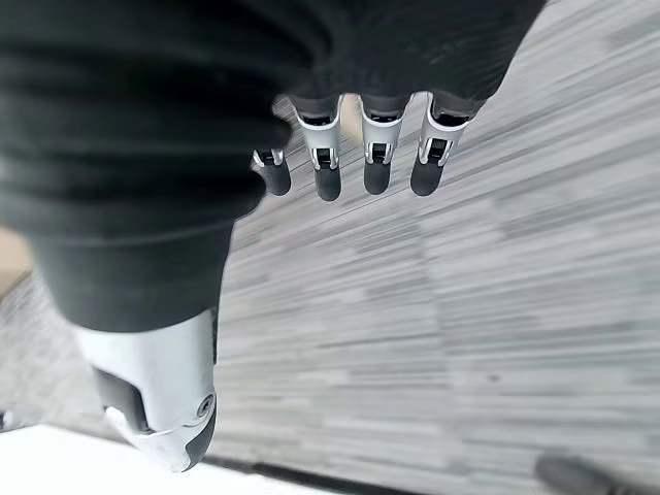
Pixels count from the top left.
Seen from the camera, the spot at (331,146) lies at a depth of 14.0 cm.
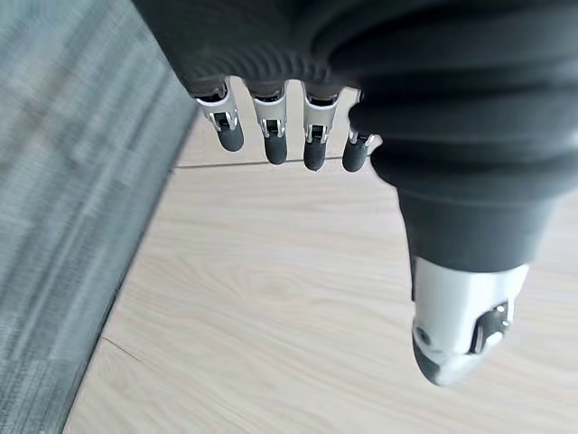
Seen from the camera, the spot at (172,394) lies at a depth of 45.2 cm.
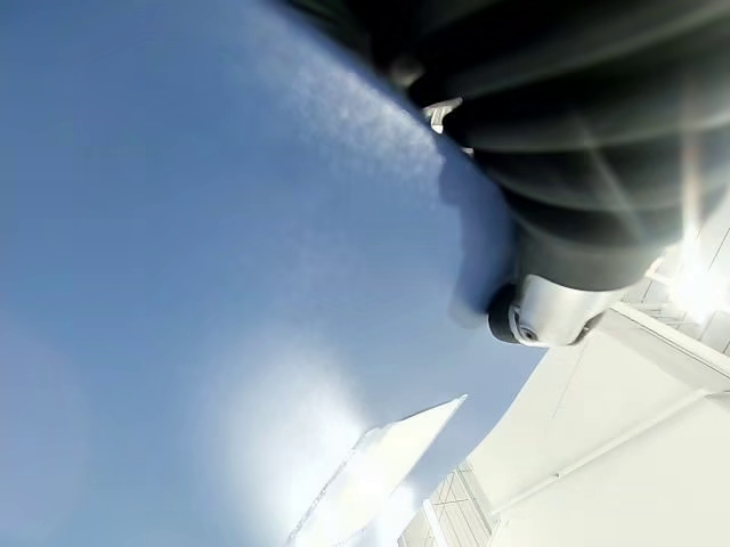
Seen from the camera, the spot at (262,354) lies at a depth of 7.4 cm.
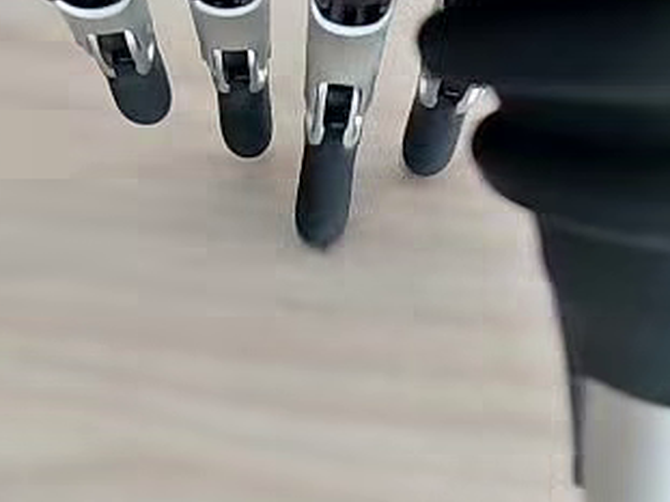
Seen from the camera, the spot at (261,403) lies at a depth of 22.2 cm.
